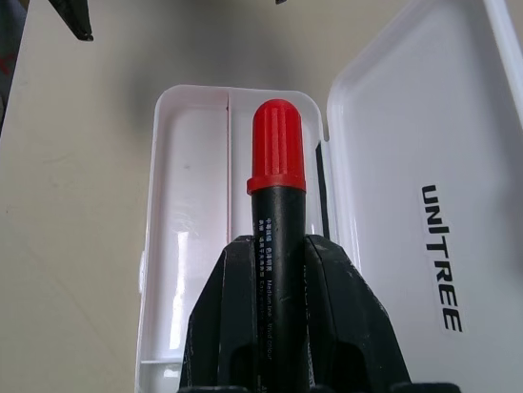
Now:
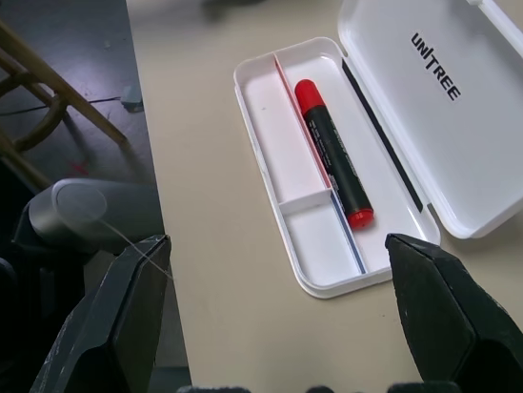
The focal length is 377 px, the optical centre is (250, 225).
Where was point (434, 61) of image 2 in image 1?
[443, 249]
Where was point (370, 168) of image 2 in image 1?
hidden
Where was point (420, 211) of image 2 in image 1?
out of view
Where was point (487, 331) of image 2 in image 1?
on the gripper
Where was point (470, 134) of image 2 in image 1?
out of view
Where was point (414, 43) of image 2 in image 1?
[425, 197]
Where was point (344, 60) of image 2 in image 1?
[321, 144]
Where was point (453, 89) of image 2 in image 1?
[454, 314]
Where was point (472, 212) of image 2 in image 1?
out of view
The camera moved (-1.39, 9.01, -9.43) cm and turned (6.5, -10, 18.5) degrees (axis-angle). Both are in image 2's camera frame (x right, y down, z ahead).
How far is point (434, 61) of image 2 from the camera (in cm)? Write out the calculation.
Match in image 1: (443, 249)
Lens distortion: small
With the camera's turn undone = (443, 249) rotated by (-6.5, 10, -18.5) degrees = (540, 215)
Disparity in y = 215 - 61 = 154 px
Pixels from centre = 215 - 225 = -10 px
Depth = (focal length * move down - pixels from centre * move ahead) / disparity = (377 * 9.01 - (-10) * (-9.43)) / 154 = (3396.77 - 94.3) / 154 = 3302.47 / 154 = 21.4 cm
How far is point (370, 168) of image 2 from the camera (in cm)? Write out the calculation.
Match in image 1: hidden, so can't triangulate
Depth by eye: about 25.0 cm
